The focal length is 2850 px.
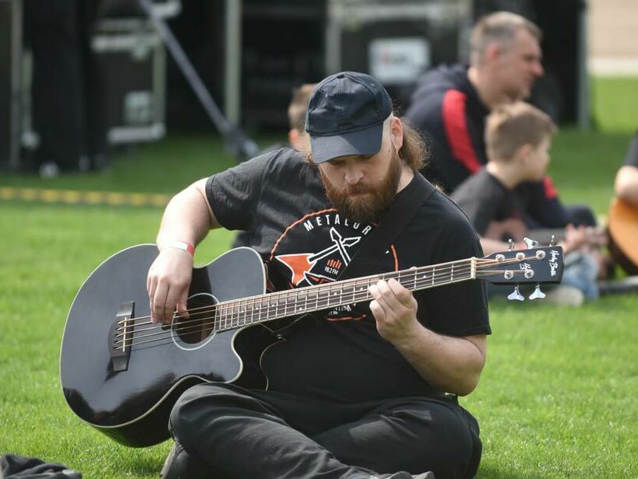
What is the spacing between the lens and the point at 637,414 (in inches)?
436

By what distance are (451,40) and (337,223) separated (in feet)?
63.6

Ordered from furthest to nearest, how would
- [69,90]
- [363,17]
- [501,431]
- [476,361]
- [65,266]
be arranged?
1. [363,17]
2. [69,90]
3. [65,266]
4. [501,431]
5. [476,361]

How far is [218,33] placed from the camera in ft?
99.8

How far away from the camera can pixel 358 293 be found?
28.3 ft

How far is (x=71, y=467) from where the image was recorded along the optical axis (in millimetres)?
9425

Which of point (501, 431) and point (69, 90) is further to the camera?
point (69, 90)

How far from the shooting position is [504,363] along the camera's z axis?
12.7 meters

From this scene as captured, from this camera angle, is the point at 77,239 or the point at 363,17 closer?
the point at 77,239

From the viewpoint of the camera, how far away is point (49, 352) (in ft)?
41.2

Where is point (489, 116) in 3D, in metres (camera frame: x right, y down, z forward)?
(0.94, -0.68, 15.67)

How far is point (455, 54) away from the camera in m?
28.4

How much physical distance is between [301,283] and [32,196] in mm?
11762

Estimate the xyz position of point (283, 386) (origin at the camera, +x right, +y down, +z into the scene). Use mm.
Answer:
(-114, 469, 9091)

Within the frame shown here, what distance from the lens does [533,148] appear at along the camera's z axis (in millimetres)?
14670

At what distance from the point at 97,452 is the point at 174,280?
101 cm

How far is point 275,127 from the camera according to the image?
2937cm

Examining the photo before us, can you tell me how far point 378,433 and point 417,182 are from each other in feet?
2.81

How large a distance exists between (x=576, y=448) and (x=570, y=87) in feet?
68.3

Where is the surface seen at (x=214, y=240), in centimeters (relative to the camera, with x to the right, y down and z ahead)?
(-66, 1, 1799)

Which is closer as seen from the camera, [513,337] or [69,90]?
[513,337]

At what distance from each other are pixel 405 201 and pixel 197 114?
23.0m

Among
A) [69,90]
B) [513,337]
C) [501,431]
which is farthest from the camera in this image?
[69,90]
